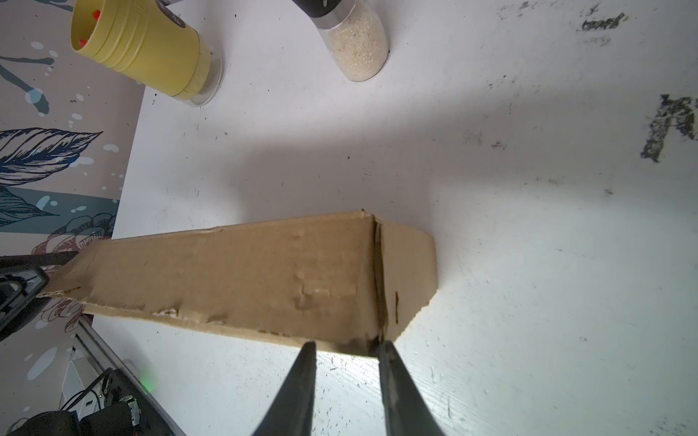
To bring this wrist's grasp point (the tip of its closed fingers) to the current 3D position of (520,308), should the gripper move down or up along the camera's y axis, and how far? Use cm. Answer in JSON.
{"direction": "down", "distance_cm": 2.4}

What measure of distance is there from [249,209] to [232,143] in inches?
4.50

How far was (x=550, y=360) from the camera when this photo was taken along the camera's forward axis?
0.637ft

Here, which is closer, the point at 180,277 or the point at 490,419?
the point at 180,277

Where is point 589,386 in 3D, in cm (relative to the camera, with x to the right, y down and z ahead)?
(18.1, 12.0, 18.3)

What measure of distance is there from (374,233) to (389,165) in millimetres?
186

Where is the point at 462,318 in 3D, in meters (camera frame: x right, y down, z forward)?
(0.105, 0.089, 0.225)

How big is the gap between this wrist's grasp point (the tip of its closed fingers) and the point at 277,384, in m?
0.28

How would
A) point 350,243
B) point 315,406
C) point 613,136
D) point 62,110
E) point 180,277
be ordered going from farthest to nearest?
point 62,110 > point 315,406 > point 613,136 > point 180,277 > point 350,243

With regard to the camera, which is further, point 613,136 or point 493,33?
point 493,33

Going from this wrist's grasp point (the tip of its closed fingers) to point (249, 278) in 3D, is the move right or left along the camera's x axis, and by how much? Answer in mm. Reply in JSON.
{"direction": "left", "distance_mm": 42}

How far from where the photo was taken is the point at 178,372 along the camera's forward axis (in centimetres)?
40.2

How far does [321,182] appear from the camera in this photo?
31.0 cm

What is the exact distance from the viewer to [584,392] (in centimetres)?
18.4

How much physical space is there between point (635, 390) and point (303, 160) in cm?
35.5

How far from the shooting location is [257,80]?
38.7 cm

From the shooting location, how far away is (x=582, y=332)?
0.615ft

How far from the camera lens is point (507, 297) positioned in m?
0.21

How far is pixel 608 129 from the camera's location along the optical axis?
7.58 inches

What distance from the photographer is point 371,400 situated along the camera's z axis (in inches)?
10.03

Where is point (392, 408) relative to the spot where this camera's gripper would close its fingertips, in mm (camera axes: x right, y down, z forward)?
(13, 1, -26)

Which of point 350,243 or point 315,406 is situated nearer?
point 350,243

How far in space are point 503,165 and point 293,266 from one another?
21.3cm

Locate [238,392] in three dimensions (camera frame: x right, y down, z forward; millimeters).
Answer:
(-152, 231, 339)

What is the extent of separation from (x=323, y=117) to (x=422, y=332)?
0.26 m

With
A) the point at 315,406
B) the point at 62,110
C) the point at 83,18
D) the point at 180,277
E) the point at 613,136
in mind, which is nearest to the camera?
the point at 180,277

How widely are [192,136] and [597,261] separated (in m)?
0.57
